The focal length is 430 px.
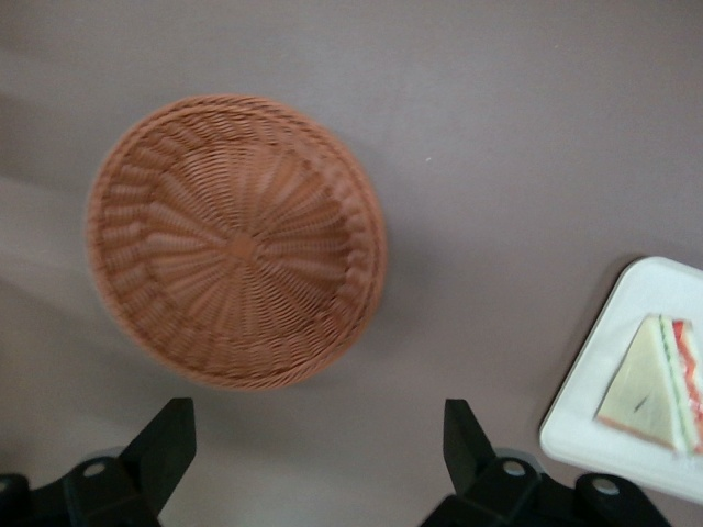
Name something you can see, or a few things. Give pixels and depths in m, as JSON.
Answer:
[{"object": "tray", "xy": [615, 446], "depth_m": 0.519}, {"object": "sandwich", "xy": [654, 384], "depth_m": 0.496}, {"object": "basket", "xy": [236, 242], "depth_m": 0.451}]

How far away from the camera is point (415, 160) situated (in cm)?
43.9

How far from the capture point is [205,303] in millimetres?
472

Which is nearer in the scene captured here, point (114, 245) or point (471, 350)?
point (114, 245)

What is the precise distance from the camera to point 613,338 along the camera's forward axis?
19.04 inches

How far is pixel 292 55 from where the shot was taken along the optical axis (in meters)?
0.414

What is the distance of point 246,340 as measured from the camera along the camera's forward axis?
1.576 feet

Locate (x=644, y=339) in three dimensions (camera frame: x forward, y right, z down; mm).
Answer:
(482, 330, 80)

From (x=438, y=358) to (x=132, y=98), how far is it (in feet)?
1.415

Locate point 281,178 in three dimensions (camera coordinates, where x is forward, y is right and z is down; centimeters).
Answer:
(43.2, -7.4, -9.2)

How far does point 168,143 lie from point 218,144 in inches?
1.81

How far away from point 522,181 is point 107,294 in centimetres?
44.1

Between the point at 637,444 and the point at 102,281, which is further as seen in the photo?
the point at 637,444

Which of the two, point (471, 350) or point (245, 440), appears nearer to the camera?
point (471, 350)

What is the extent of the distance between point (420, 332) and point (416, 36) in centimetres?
30.8

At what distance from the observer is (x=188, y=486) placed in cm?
55.2

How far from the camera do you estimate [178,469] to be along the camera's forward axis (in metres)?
0.136

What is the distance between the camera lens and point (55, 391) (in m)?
0.518
